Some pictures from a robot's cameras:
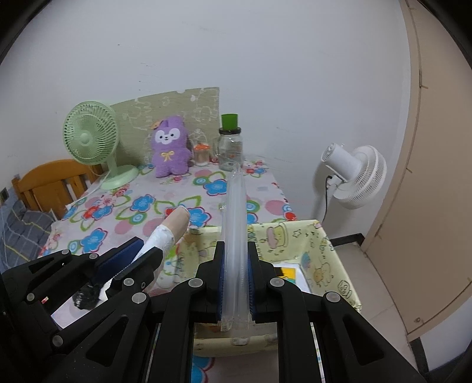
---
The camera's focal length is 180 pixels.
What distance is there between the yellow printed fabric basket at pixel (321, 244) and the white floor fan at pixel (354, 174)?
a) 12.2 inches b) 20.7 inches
b) 20.7 inches
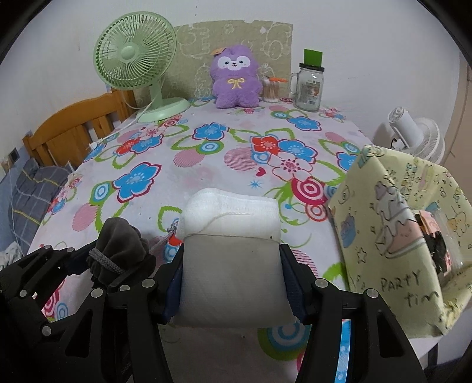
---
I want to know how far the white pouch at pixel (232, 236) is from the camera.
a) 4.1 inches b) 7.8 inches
a) 4.1 inches
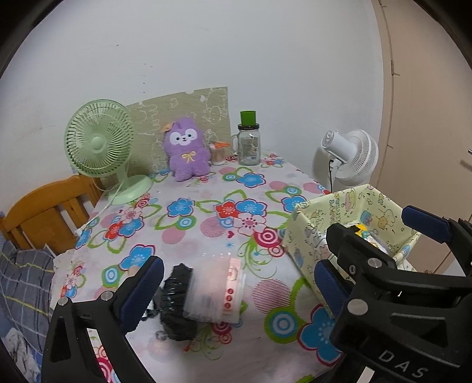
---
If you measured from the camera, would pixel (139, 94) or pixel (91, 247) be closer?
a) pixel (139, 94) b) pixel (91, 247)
b) pixel (91, 247)
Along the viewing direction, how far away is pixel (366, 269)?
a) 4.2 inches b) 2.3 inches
b) 2.3 inches
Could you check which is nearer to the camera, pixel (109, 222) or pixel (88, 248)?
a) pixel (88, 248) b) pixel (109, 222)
a) pixel (88, 248)
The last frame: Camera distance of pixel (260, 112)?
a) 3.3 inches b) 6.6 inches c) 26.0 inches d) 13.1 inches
c) 26.0 inches
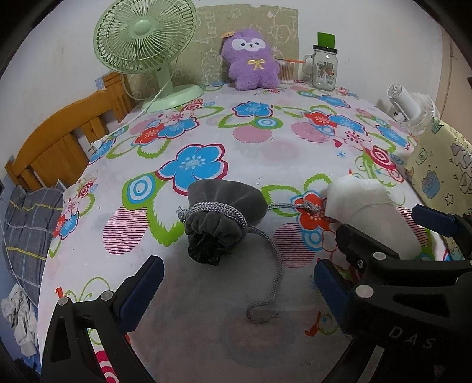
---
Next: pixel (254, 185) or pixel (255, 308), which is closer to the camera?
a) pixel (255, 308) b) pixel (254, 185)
a) pixel (255, 308)
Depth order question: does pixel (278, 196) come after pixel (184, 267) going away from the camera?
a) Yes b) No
a) Yes
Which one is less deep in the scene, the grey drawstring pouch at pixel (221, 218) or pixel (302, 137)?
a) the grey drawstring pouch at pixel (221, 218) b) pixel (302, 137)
a) the grey drawstring pouch at pixel (221, 218)
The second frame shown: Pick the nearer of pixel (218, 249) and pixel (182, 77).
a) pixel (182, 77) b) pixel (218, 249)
b) pixel (218, 249)
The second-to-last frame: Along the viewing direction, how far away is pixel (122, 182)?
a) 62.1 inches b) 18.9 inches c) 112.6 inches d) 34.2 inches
b) 18.9 inches
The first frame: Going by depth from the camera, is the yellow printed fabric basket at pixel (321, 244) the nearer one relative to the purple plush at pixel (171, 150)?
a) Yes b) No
a) Yes
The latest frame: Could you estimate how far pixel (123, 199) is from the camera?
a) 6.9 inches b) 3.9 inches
a) 6.9 inches
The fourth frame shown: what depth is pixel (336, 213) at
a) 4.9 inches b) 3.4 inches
a) 4.9 inches
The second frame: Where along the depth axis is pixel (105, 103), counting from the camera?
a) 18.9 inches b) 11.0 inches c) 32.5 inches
a) 18.9 inches
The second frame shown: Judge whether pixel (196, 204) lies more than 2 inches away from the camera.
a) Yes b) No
a) Yes
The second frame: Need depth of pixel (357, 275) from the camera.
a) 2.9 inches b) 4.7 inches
b) 4.7 inches
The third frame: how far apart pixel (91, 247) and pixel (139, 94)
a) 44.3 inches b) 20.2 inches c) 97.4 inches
b) 20.2 inches
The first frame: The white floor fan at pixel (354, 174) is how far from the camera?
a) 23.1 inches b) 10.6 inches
a) 23.1 inches
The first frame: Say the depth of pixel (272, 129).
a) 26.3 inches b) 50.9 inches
a) 26.3 inches
